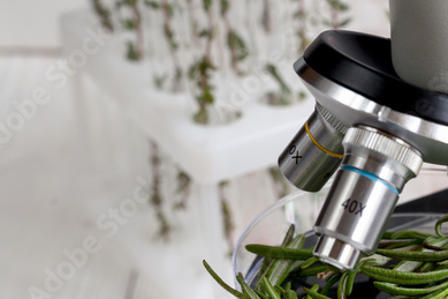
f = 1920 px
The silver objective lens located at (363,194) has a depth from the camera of 422 mm.
